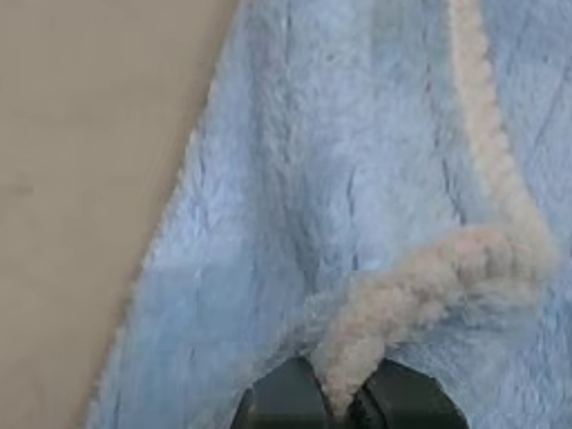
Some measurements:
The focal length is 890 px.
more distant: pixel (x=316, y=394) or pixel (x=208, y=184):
pixel (x=208, y=184)
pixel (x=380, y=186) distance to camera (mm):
144
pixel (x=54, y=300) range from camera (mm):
160
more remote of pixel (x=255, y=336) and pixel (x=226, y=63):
pixel (x=226, y=63)
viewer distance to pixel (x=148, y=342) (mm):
139
